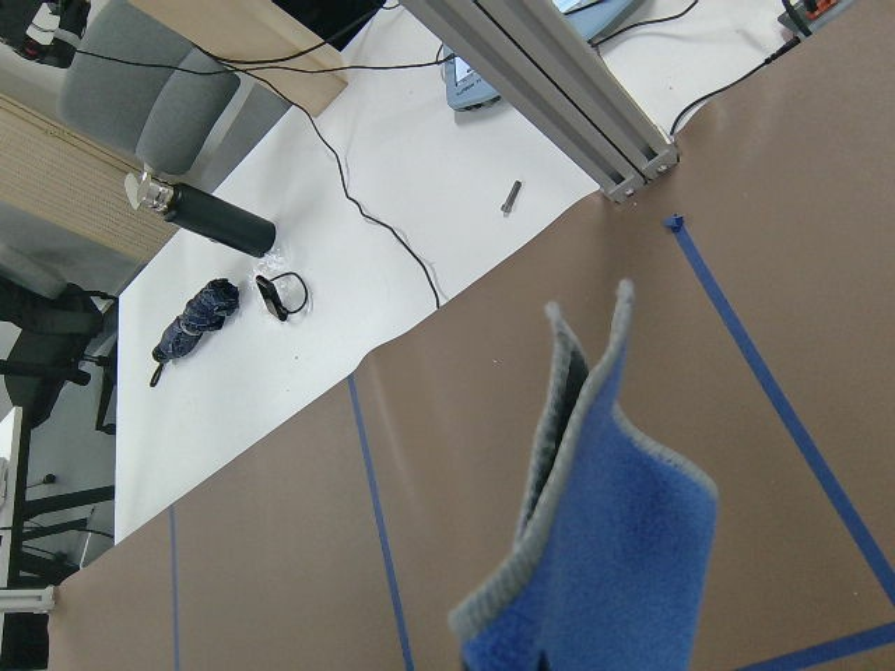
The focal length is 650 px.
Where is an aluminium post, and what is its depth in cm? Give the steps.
Pixel: (558, 84)
Opposite edges: (515, 107), (581, 35)
Apparent size = √((581 - 515)² + (107 - 35)²) = 98 px
Physical size ≈ 6.4 cm
Depth = focal length · physical size / apparent size = 650 · 6.4 / 98 = 42.4 cm
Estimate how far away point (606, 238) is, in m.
0.584
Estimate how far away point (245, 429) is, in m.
1.055
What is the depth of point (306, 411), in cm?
80.2
